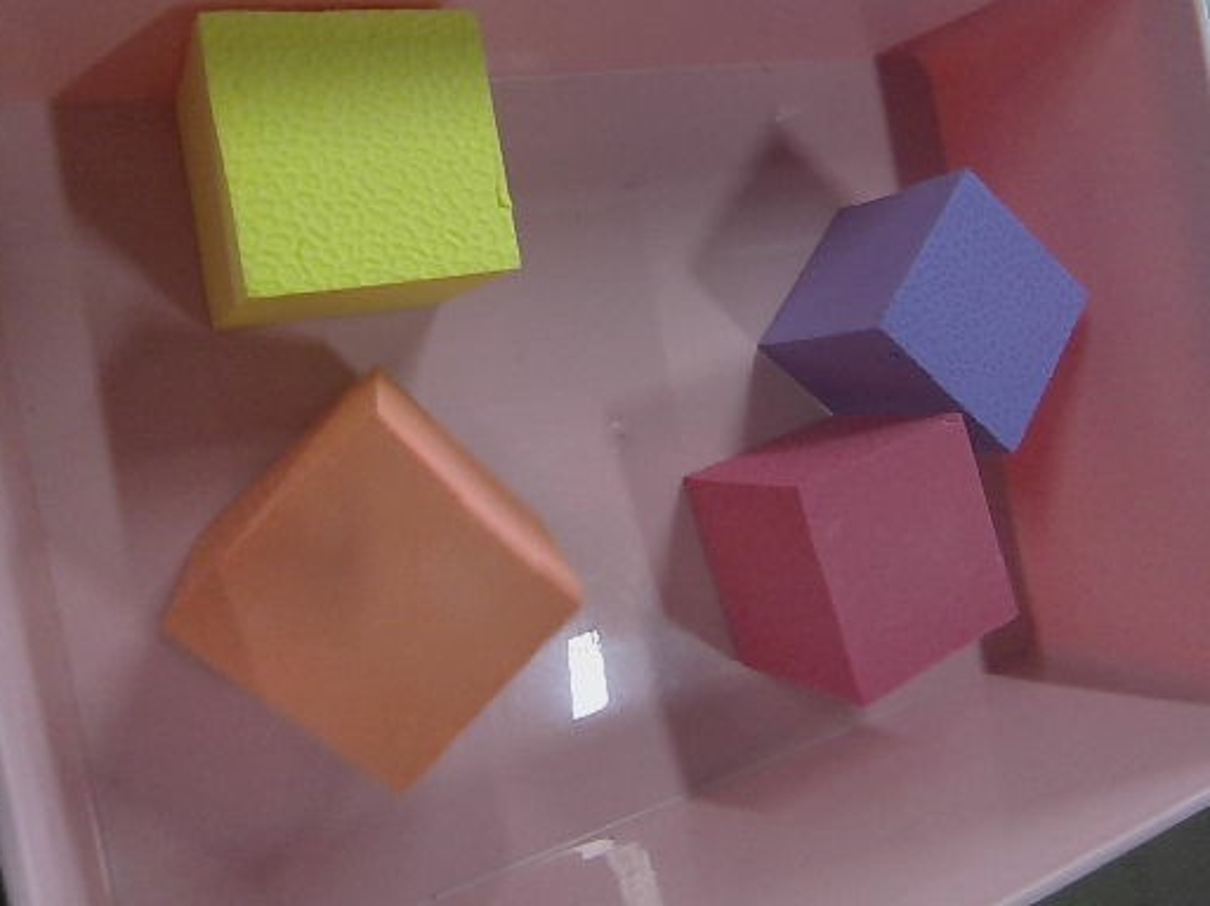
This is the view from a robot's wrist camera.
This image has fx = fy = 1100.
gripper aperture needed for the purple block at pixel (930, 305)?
8.4 cm
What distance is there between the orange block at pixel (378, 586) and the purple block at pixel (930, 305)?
16.8 cm
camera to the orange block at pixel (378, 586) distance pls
24.8 cm
